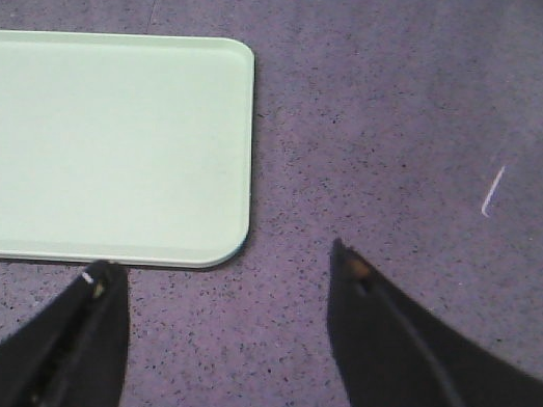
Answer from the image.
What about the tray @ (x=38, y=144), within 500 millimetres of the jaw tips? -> Yes.
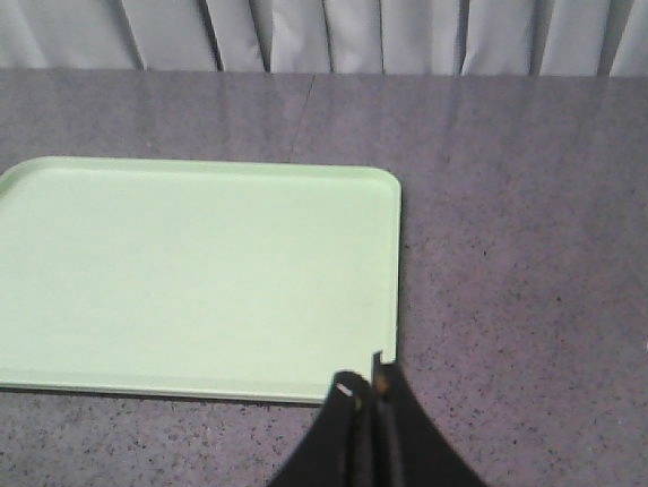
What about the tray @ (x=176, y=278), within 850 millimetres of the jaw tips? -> Yes.
